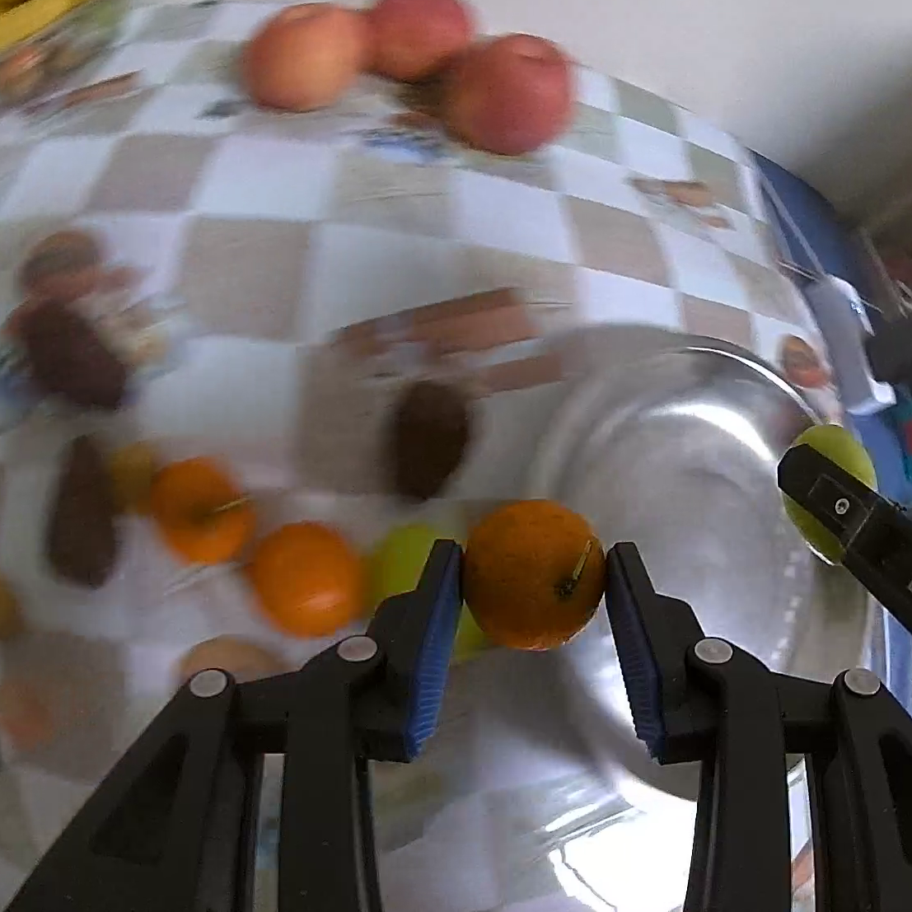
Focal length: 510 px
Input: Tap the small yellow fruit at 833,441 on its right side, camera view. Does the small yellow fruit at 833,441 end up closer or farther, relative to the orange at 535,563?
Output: closer
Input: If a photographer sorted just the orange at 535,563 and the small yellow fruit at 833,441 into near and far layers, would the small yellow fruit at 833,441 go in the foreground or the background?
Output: the background
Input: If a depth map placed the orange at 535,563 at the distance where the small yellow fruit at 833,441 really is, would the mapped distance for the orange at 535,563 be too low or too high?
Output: too high
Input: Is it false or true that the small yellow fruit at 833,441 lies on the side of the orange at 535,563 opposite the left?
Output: true
